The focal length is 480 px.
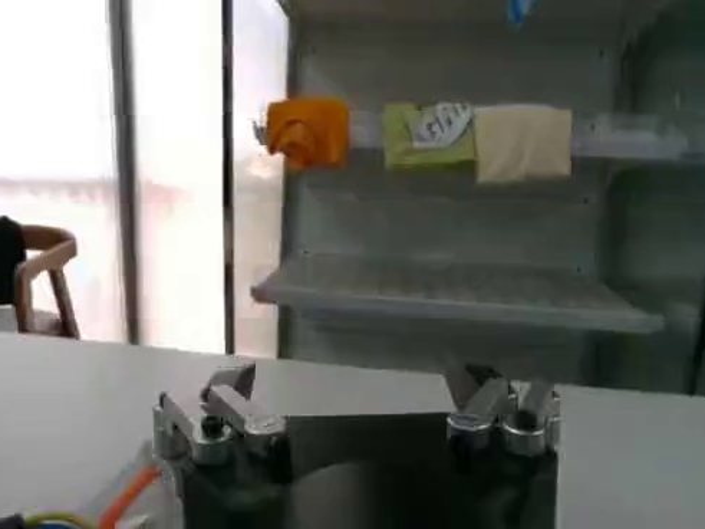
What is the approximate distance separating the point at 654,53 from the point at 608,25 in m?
0.15

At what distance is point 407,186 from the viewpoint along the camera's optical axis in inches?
54.95

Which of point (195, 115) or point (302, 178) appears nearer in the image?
point (302, 178)

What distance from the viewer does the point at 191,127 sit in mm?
1684

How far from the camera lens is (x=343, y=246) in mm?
1455

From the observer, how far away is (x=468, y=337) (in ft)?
4.64

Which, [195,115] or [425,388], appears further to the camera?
[195,115]

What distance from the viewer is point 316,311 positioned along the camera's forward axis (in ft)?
4.82

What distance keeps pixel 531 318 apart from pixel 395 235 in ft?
1.69

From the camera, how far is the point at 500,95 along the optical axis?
1344 millimetres

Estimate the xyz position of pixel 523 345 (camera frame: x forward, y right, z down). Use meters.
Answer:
(1.399, 0.500, 0.238)

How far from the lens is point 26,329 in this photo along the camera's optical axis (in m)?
1.30

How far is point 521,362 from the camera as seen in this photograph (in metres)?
1.41

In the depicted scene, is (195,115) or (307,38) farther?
(195,115)

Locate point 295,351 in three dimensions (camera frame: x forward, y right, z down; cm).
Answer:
(150.0, -18.3, 27.5)

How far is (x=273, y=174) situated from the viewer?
5.364ft

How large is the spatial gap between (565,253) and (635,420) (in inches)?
39.14

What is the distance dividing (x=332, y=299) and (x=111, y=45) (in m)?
1.33

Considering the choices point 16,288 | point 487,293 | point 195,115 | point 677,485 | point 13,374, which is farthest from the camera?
point 195,115

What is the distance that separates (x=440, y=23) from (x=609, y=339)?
959 mm

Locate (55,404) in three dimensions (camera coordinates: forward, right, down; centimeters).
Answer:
(43.2, -27.8, 13.1)

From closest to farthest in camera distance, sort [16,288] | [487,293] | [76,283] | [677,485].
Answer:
1. [677,485]
2. [487,293]
3. [16,288]
4. [76,283]

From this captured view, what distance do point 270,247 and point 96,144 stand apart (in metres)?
0.80
